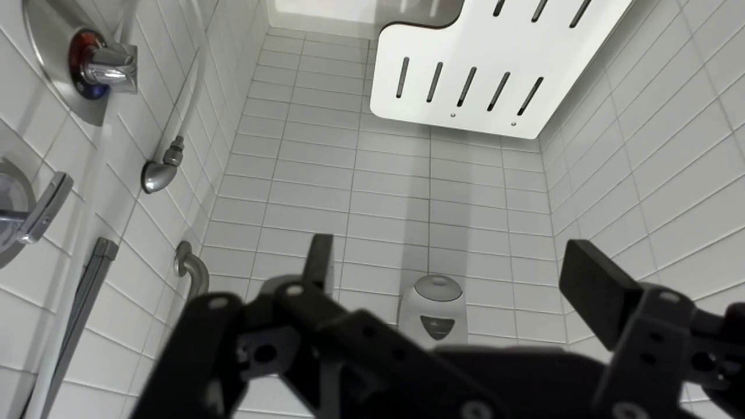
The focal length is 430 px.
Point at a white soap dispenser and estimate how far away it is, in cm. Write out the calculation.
Position in the image: (437, 307)
Edges: (398, 313), (465, 309)
Apparent size = sqrt((465 - 398)**2 + (313 - 309)**2) = 67 px
Real size ~ 15.0 cm
Depth = focal length * real size / apparent size = 430 * 15.0 / 67 = 96.3 cm
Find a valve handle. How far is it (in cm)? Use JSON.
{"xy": [110, 67], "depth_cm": 56.6}
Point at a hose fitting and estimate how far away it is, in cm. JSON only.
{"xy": [162, 168], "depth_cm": 80.1}
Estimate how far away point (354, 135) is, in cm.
134.7
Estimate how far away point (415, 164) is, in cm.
128.6
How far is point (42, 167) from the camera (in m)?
0.516
